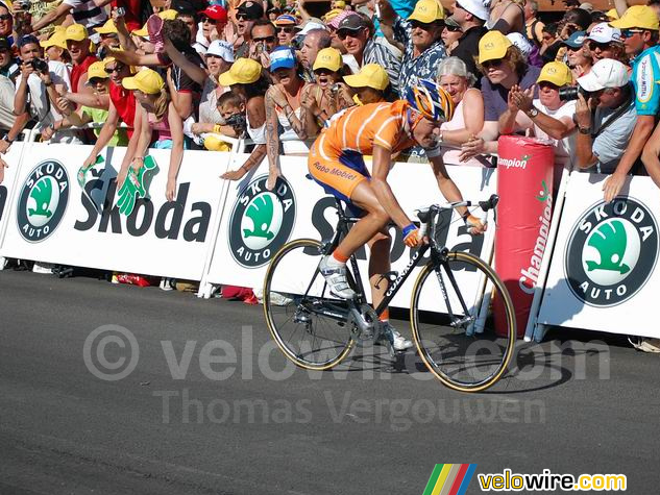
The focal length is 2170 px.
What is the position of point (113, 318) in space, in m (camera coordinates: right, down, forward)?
(-1.93, 0.63, 19.30)

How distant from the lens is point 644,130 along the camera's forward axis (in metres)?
16.9

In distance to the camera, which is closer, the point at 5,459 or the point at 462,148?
the point at 5,459

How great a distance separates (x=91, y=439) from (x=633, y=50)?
800 cm

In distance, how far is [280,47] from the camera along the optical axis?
20.8m

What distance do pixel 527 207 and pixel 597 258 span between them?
0.80 meters

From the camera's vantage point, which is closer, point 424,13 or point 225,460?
point 225,460

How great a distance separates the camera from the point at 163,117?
74.6 ft

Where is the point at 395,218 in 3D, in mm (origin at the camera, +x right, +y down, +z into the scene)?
(435, -193, 14340)

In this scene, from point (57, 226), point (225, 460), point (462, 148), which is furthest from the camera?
point (57, 226)

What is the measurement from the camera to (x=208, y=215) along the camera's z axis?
2176 cm

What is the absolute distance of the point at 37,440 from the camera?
12.4 metres

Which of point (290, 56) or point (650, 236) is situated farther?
point (290, 56)

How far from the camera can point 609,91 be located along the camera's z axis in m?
17.1

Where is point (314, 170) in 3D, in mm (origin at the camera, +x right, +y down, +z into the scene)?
(-113, -559, 15690)

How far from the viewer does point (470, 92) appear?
18.7 meters

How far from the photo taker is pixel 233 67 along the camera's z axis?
21.0 meters

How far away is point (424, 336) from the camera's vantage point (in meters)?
16.2

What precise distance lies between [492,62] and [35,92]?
8746 millimetres

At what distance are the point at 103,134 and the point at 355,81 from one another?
6.71 metres

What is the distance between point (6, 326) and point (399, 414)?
6.13 m

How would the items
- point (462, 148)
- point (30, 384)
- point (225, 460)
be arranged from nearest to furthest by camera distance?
point (225, 460) < point (30, 384) < point (462, 148)

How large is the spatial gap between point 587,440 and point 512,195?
5.45 m
